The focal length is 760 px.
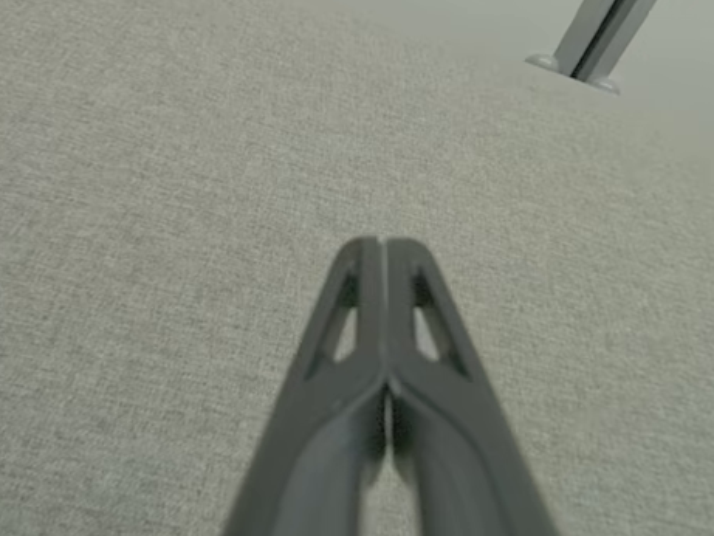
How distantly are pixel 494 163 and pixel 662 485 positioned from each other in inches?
6.19

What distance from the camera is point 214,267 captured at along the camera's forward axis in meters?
0.244

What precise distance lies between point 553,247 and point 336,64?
0.141m

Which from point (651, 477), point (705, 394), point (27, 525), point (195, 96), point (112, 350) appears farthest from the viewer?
point (195, 96)

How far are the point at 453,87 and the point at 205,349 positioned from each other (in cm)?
22.4

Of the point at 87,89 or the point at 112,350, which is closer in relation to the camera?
the point at 112,350

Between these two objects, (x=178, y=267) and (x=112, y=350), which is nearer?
(x=112, y=350)

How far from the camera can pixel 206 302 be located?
23.4 centimetres

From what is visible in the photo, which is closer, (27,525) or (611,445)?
(27,525)

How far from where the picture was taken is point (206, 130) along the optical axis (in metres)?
0.292

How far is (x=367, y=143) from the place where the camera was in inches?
12.56

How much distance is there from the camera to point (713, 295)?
0.315m

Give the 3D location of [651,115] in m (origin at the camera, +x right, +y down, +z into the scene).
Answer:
(0.185, -0.095, 0.456)

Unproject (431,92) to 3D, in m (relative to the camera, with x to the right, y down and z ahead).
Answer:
(0.038, -0.089, 0.375)

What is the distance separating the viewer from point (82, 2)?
336 millimetres

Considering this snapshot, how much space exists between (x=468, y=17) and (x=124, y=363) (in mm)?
645

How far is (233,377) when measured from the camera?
0.719 feet

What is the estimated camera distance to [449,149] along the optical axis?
1.103 ft

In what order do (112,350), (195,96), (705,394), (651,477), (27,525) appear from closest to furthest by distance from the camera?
(27,525) → (112,350) → (651,477) → (705,394) → (195,96)

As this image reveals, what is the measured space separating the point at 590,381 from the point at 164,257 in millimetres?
148

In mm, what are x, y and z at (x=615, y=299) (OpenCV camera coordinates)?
(102, 13, 293)

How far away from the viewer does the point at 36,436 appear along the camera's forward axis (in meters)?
0.193

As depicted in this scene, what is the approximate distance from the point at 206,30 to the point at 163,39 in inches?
1.07
